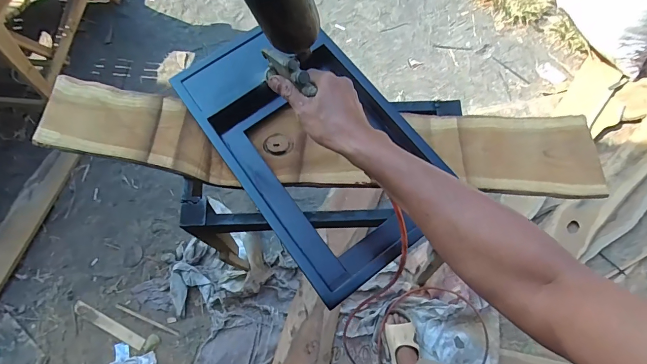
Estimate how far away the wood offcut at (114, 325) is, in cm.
135.1
